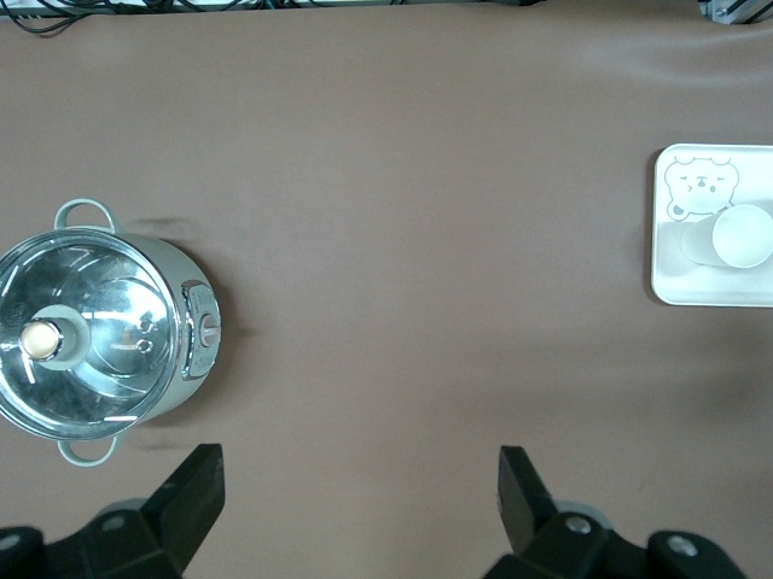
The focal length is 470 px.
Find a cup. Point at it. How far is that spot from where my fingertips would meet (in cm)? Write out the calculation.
Where the fingertips would meet: at (360, 471), depth ≈ 16.4 cm
Cup: at (733, 238), depth ≈ 56.1 cm
Forward = object depth − fingertip depth = 56.1 − 16.4 = 39.7 cm
Right of the fingertips ≈ 42.6 cm
Down from the fingertips ≈ -13.1 cm
Straight-line distance = √(forward² + right² + down²) = √(39.7² + 42.6² + (-13.1)²) = 59.7 cm
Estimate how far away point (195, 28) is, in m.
0.654
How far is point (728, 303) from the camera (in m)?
0.641
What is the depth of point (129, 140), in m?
0.656
